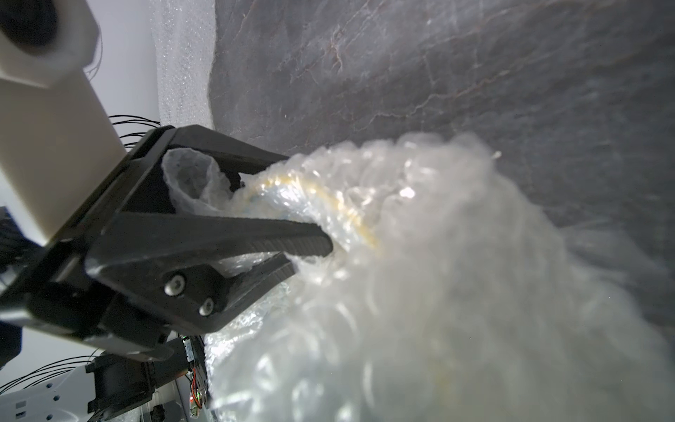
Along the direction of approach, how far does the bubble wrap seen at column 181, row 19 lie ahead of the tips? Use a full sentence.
The gripper's remaining advance to be level with the bubble wrap seen at column 181, row 19 is 12.6 inches.

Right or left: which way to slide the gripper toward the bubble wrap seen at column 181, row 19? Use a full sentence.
With respect to the fingers, the bubble wrap seen at column 181, row 19 is located on the left.

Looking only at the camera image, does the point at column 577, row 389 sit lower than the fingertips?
Yes.

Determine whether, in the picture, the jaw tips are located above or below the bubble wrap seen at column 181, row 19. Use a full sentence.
The jaw tips appear below the bubble wrap seen at column 181, row 19 in the picture.

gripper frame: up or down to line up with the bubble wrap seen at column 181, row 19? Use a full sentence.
In the gripper's own frame, pointing straight at the bubble wrap seen at column 181, row 19 requires the gripper to move up.

